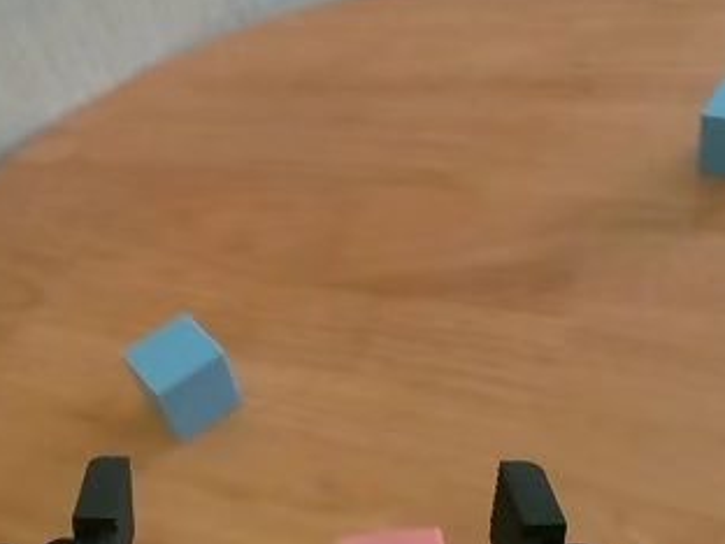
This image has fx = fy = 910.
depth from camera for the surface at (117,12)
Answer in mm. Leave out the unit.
563
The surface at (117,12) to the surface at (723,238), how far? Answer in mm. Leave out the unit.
380
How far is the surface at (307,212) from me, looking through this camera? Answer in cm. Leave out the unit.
44.5
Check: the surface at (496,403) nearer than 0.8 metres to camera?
yes
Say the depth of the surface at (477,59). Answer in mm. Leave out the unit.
523
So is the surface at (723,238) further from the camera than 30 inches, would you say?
no
